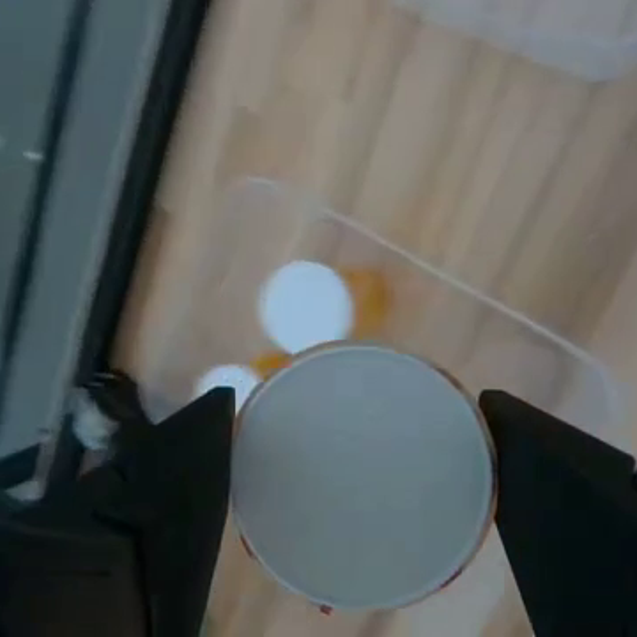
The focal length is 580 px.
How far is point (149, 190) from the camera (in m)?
0.362
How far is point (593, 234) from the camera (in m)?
0.274
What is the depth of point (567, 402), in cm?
28.8
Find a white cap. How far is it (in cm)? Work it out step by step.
Pixel: (303, 294)
Endpoints: (259, 318), (349, 290)
Span in the image = sqrt((349 - 259)^2 + (318 - 290)^2) = 94 px
Physical span ≈ 4.5 cm
Depth = focal length * physical span / span in the image = 580 * 4.5 / 94 = 27.8 cm
